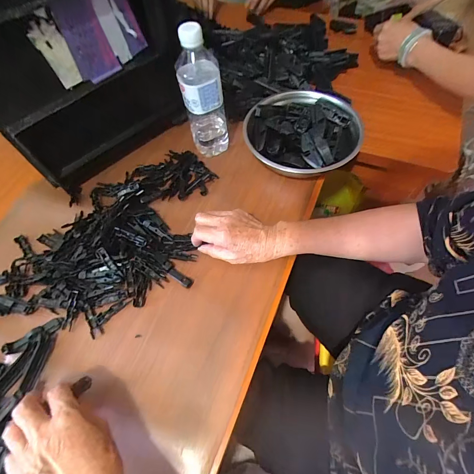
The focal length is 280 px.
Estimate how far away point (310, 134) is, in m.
0.488
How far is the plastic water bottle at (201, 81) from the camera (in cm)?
46.3
